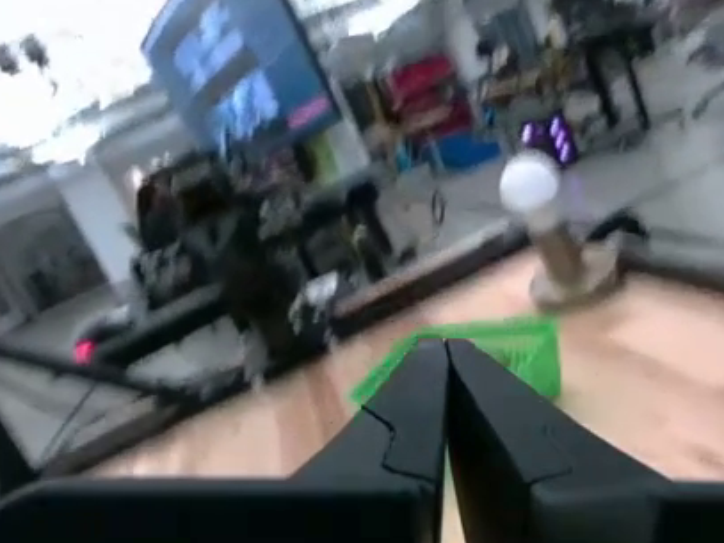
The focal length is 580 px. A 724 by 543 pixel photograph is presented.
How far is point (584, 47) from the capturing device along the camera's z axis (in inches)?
155.31

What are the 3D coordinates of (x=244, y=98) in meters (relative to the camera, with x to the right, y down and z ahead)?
(-0.250, -0.370, 1.243)

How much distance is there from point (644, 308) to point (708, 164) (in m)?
3.440

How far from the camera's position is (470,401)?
0.080 metres

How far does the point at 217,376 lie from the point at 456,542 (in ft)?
1.602

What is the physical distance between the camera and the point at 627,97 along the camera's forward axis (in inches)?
164.78

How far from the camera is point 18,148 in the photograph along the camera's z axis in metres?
3.904

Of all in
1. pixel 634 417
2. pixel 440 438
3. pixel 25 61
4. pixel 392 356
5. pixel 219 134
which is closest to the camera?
pixel 440 438

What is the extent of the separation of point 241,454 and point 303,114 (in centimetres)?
71.7

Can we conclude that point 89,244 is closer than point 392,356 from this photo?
No

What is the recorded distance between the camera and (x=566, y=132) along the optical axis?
4212 mm

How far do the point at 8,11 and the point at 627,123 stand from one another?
4.346m

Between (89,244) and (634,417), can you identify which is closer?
(634,417)

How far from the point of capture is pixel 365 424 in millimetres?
71

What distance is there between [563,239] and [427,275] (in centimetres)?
28.1

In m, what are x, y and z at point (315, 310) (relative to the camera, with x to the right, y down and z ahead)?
(-0.062, 0.053, 0.789)

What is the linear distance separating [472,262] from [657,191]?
9.714 ft

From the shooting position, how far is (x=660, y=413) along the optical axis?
38.2 cm

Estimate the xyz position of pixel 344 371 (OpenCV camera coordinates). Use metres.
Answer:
(-0.020, 0.116, 0.677)

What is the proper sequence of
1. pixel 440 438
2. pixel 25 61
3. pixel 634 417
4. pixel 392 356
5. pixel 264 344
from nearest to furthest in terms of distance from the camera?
pixel 440 438, pixel 634 417, pixel 392 356, pixel 264 344, pixel 25 61

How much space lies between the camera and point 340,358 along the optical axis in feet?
2.347

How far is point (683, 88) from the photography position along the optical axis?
14.148 ft
